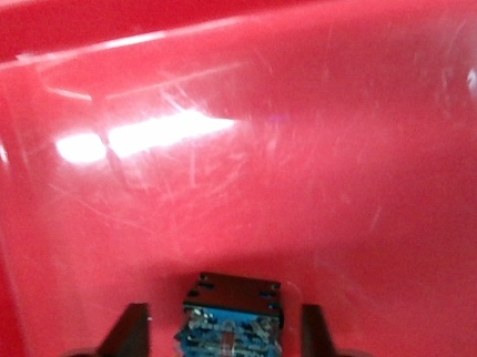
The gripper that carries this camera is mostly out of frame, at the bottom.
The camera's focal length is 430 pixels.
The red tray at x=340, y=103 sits 100 mm from the gripper's fingertips.
